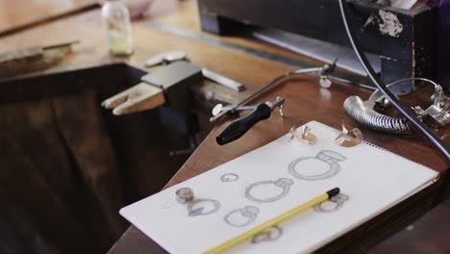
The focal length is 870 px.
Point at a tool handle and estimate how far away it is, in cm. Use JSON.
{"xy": [243, 124], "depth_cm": 117.4}
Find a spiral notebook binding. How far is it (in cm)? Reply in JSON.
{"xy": [380, 148], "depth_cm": 112.2}
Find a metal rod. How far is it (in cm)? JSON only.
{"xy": [262, 89], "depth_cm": 133.2}
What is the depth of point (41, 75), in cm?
152.2
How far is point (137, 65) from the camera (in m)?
1.51
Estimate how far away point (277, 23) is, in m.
1.47
